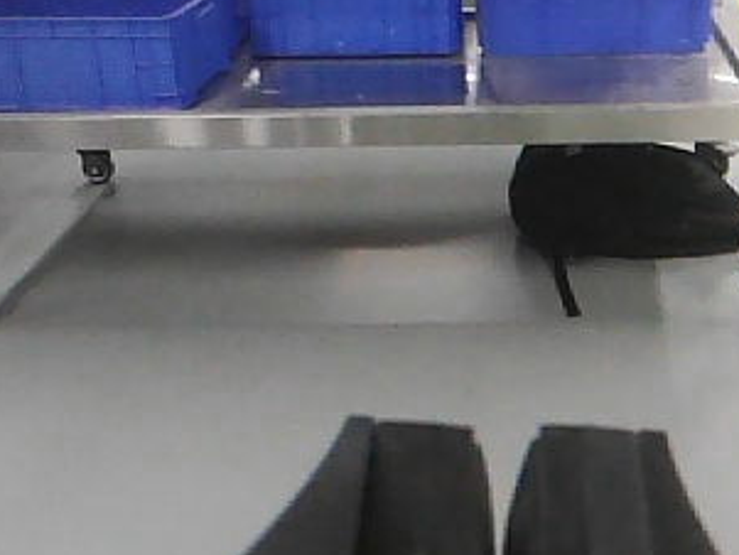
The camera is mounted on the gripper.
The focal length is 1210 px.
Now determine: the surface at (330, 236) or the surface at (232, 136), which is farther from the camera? surface at (330, 236)
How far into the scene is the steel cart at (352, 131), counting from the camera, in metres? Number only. 2.17
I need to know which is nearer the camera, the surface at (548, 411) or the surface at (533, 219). surface at (548, 411)
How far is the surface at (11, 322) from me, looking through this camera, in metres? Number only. 2.31
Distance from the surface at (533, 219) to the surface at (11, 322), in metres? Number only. 1.01
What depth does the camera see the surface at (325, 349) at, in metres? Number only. 2.11
